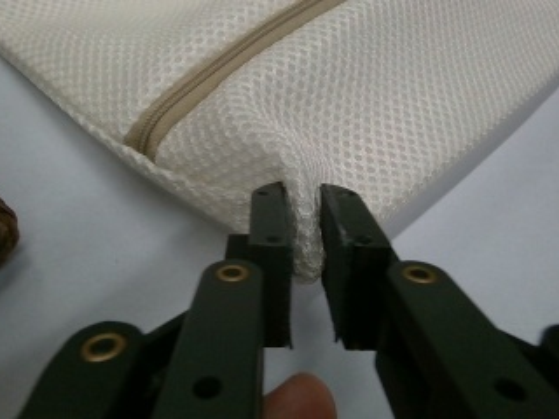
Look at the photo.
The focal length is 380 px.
quick check: point <96, 241> or point <444, 152> closer to cam?
=> Point <96, 241>
what's the real distance point <414, 184> to point <126, 100>
(in m)
=> Around 0.104 m
How far is point <414, 184> from me, looking through this camera in m?
=> Around 0.135 m
Give me the depth of point <170, 182>. (in m)
=> Around 0.110 m
Point <126, 100> — depth in m?
=> Around 0.127 m
Estimate the real-world distance between point <170, 182> and point <96, 241>. (in m)
=> Around 0.035 m
